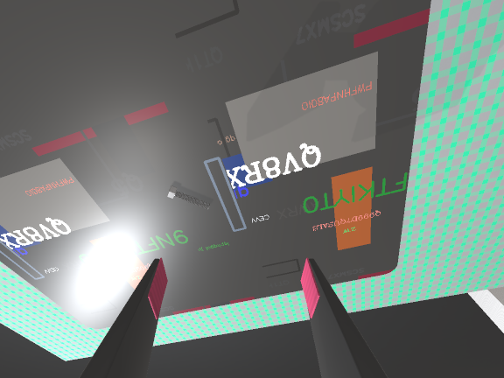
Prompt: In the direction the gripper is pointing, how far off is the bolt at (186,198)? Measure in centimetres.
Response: about 8.7 centimetres

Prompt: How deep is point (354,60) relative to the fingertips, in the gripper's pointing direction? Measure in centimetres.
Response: about 9.4 centimetres

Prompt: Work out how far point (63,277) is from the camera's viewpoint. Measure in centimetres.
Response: about 26.7 centimetres

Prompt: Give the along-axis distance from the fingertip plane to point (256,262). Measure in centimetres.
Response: about 9.4 centimetres

